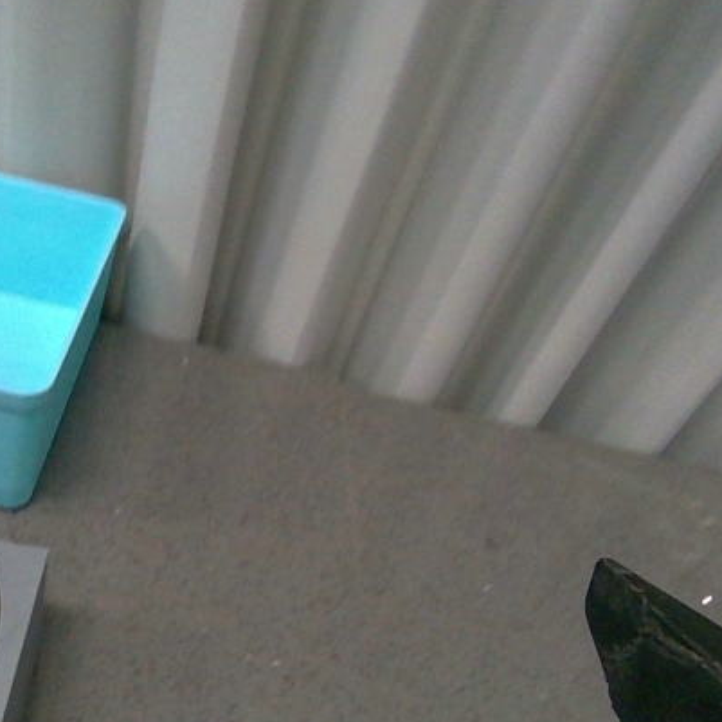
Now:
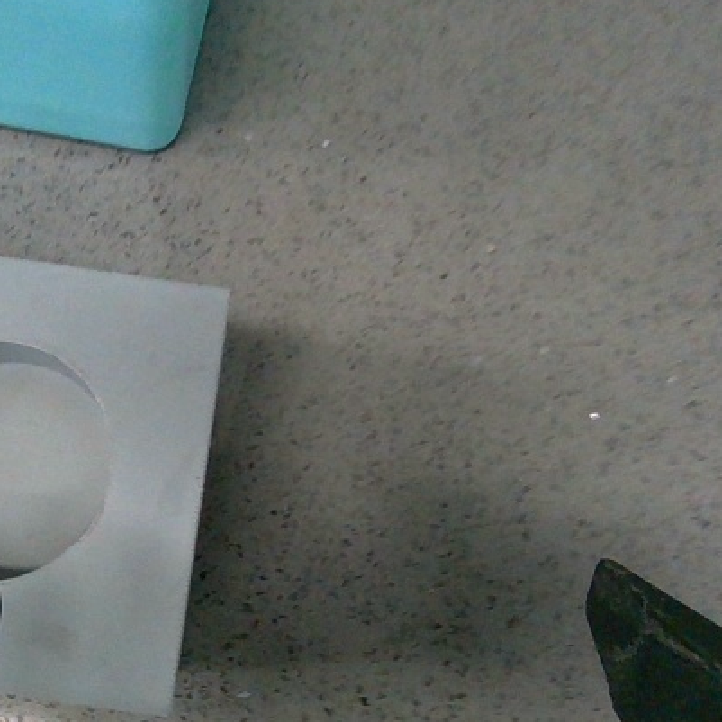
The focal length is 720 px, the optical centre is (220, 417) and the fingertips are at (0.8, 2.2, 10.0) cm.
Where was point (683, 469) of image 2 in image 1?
[331, 693]
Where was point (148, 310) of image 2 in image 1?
[4, 557]
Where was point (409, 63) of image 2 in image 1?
[168, 472]
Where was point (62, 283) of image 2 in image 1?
out of view
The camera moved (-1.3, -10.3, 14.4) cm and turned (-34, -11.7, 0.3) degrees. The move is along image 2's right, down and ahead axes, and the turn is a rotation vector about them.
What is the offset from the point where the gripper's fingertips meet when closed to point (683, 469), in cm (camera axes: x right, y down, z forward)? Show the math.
Same point in image 1: (331, 693)
Lens distortion: small
With the camera's turn undone = (331, 693) rotated by (34, 11.7, -0.3) degrees = (485, 251)
Disparity in y = 251 - 469 = -218 px
Pixels from centre = 251 - 417 = -166 px
Depth = (focal length * move down - pixels from centre * move ahead) / disparity = (720 * (-10.3) - (-166) * 14.4) / (-218) = (-7416 - (-2390.4)) / (-218) = -5025.6 / (-218) = 23.1 cm
Right of the camera = (x - centre x) * depth / focal length = (683 - 220) * 23.1 / 720 = 14.9 cm
Down from the camera = (y - centre y) * depth / focal length = (469 - 417) * 23.1 / 720 = 1.7 cm
From the fingertips = (right, down, depth) - fingertips = (14.9, 1.7, 23.1) - (0.8, 2.2, 10.0) = (14.1, -0.5, 13.1) cm
Would the fingertips close on that exact spot? no
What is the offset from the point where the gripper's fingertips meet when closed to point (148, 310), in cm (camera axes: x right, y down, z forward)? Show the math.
Same point in image 1: (4, 557)
Lens distortion: small
With the camera's turn undone = (4, 557) rotated by (34, 11.7, -0.3) degrees = (152, 114)
Disparity in y = 114 - 310 = -196 px
Pixels from centre = 114 - 417 = -303 px
Depth = (focal length * move down - pixels from centre * move ahead) / disparity = (720 * (-10.3) - (-303) * 14.4) / (-196) = (-7416 - (-4363.2)) / (-196) = -3052.8 / (-196) = 15.6 cm
Right of the camera = (x - centre x) * depth / focal length = (148 - 220) * 15.6 / 720 = -1.6 cm
Down from the camera = (y - centre y) * depth / focal length = (310 - 417) * 15.6 / 720 = -2.3 cm
From the fingertips = (right, down, depth) - fingertips = (-1.6, -2.3, 15.6) - (0.8, 2.2, 10.0) = (-2.4, -4.5, 5.6) cm
Would the fingertips close on that exact spot? no
